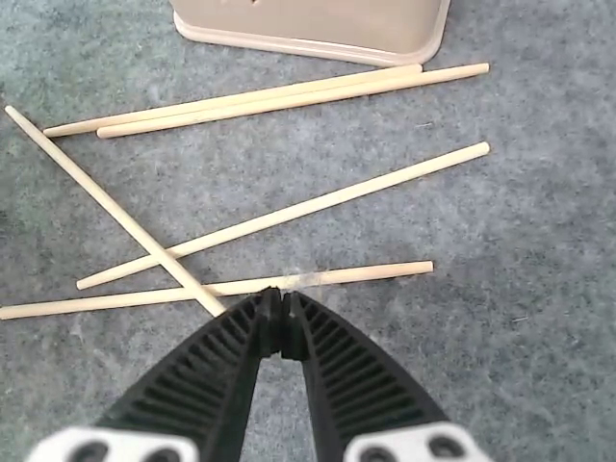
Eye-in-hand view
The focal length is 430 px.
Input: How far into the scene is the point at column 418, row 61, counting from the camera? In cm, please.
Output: About 21.2cm.
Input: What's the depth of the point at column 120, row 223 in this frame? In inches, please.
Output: About 8.2in.
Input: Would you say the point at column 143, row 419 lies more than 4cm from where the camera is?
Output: Yes.
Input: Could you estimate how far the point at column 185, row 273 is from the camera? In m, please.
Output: About 0.191m.
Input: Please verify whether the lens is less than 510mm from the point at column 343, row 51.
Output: Yes.
